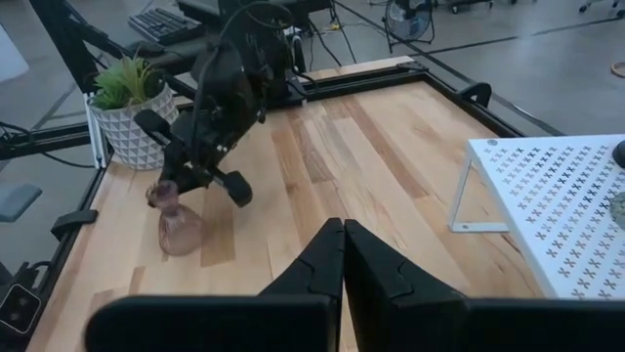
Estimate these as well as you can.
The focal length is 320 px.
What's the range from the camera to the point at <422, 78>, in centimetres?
approx. 79.1 centimetres
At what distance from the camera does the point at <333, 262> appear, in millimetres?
approx. 72 millimetres
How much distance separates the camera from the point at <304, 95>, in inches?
approx. 28.9 inches
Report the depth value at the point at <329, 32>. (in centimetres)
approx. 395.9 centimetres
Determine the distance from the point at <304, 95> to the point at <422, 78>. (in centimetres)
approx. 30.3 centimetres
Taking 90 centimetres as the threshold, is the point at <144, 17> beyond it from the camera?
yep
